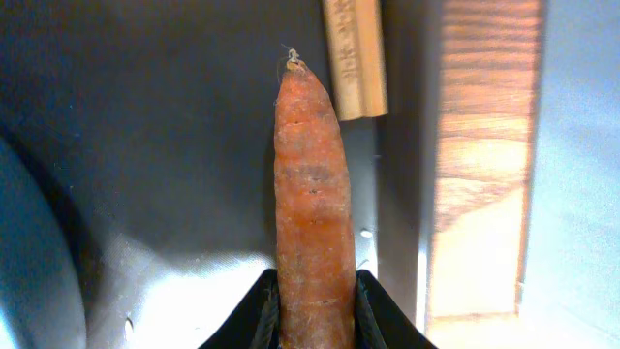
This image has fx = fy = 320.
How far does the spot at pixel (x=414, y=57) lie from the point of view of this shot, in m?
about 0.096 meters
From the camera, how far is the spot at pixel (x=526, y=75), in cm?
about 11.2 centimeters
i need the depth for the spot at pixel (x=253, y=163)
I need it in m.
about 0.100 meters
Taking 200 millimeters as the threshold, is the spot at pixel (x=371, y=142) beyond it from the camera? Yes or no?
no
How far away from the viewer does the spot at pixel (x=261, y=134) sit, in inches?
about 3.9 inches
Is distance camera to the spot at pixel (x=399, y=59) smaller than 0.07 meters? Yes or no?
no
